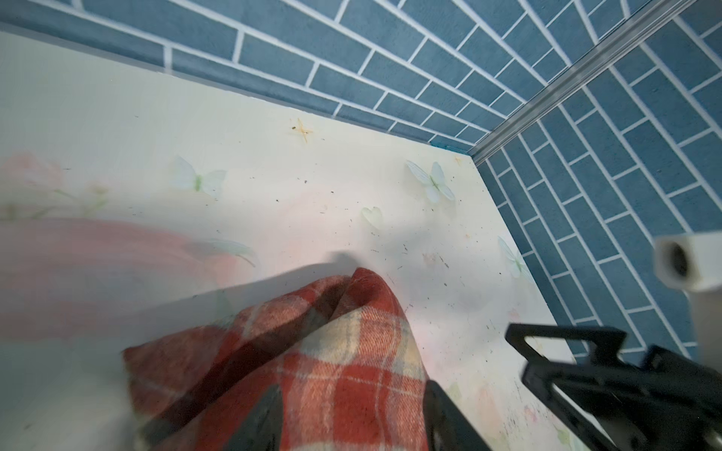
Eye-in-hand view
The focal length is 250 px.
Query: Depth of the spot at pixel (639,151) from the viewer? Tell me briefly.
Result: Looks like 44.2 centimetres.
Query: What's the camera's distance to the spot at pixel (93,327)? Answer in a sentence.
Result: The camera is 15.0 centimetres from the spot at pixel (93,327).
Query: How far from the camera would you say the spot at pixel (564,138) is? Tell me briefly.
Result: About 51.8 centimetres.
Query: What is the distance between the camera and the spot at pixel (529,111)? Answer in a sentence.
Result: That's 54.0 centimetres.
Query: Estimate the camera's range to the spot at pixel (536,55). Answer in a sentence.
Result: It's about 42.5 centimetres away.
